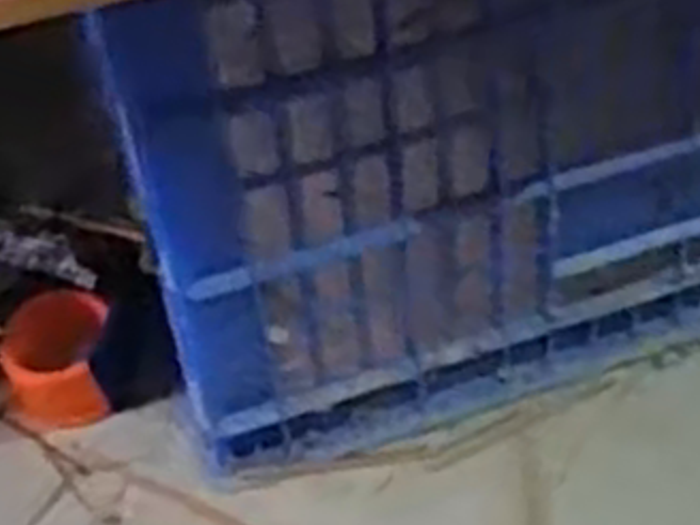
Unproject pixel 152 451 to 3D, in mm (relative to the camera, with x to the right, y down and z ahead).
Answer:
(-115, 110, 957)

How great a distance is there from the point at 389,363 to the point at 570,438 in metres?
0.119

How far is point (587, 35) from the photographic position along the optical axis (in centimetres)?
79.9

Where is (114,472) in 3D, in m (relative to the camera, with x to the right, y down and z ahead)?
(-0.137, 0.122, 0.954)

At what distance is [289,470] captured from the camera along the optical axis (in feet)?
3.111

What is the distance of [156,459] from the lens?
95.2cm

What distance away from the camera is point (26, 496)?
0.948 meters

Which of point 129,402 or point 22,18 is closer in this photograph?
point 22,18

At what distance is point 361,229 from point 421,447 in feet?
0.539

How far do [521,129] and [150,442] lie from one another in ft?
0.988

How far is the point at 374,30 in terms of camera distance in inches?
29.28

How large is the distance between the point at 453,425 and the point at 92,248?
0.784 feet

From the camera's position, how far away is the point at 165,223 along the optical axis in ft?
2.671

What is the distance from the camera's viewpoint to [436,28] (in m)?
0.759

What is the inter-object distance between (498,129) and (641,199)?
0.406 feet

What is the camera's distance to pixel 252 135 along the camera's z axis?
0.766 meters

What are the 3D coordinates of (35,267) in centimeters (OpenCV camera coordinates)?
(-18.4, 0.2, 95.2)

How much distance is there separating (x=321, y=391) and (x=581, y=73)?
247 mm

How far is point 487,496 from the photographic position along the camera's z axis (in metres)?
0.924
